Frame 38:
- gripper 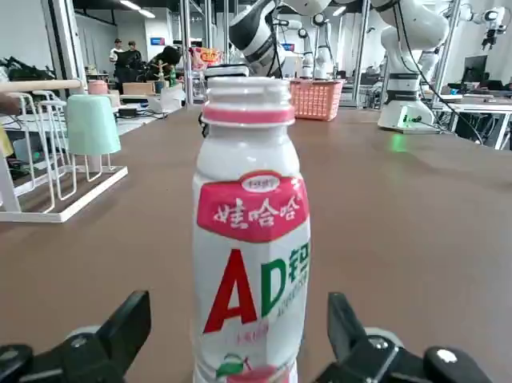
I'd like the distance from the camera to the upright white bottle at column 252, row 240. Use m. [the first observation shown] 0.131
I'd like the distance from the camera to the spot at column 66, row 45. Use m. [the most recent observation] 0.667
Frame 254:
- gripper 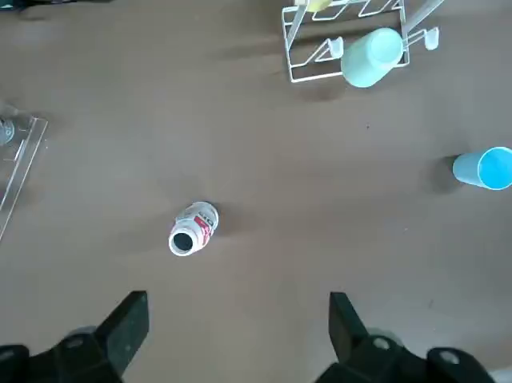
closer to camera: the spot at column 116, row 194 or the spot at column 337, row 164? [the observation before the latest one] spot at column 116, row 194
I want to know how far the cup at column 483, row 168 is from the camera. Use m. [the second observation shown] 0.575
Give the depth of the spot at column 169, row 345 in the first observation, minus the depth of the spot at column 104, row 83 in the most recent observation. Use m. -0.335
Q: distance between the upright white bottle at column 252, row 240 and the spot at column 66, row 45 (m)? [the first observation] 0.760
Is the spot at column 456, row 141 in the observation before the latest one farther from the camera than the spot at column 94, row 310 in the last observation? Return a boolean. True
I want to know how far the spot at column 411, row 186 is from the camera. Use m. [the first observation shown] 0.598
